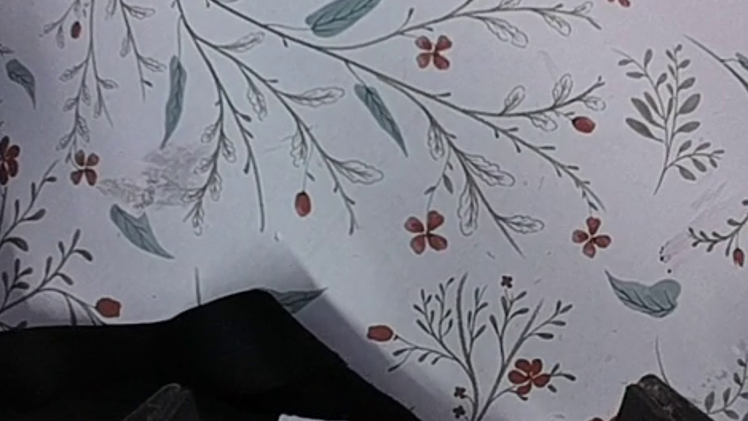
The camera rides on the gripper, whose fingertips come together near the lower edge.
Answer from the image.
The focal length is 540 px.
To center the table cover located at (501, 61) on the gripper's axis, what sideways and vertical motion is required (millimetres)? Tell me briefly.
You'd move 33 mm to the right and 32 mm up.

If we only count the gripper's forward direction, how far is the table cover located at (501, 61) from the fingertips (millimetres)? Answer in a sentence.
To be level with the table cover located at (501, 61), the gripper must still advance 117 mm.

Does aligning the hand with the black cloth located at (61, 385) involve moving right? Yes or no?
no

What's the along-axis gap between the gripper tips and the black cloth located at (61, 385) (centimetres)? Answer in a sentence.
The approach depth from the fingertips to the black cloth located at (61, 385) is about 3.9 cm.

